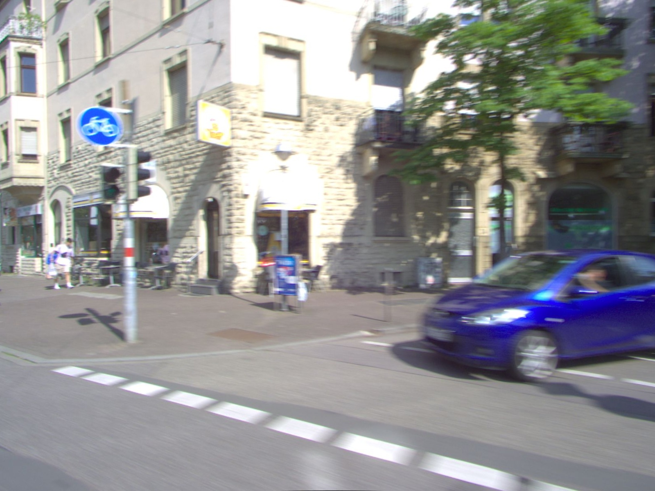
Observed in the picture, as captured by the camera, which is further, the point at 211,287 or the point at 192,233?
the point at 192,233

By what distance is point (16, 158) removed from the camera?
774 inches

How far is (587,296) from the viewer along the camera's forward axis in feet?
14.9

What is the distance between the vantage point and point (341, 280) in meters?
12.8

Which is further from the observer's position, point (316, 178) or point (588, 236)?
point (588, 236)

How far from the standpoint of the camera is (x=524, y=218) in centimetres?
1463

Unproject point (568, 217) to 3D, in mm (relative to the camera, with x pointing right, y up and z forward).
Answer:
(11101, 1242, 18447)

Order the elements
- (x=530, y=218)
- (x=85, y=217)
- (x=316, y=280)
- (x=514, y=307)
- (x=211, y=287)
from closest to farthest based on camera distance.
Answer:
(x=514, y=307), (x=211, y=287), (x=316, y=280), (x=530, y=218), (x=85, y=217)

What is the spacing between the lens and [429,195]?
1386 cm

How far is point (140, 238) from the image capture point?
15.1 m

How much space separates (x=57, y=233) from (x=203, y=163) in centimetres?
1218

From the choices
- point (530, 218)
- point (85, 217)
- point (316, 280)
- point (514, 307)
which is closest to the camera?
point (514, 307)

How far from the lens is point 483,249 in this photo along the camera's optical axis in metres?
14.3

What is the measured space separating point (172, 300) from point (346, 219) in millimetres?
5706

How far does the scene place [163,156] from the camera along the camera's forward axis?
13.8 metres

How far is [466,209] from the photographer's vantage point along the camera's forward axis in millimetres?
14357

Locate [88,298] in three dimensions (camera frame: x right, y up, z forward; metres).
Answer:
(-6.53, -1.40, 11.00)

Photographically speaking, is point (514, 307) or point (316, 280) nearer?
point (514, 307)

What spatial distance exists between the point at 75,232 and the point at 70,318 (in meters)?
11.4

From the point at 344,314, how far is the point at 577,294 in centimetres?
488

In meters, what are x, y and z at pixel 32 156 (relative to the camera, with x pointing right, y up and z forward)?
(-14.55, 4.19, 19.97)

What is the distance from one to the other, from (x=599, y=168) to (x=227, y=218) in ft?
44.6

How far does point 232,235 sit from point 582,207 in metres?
15.1
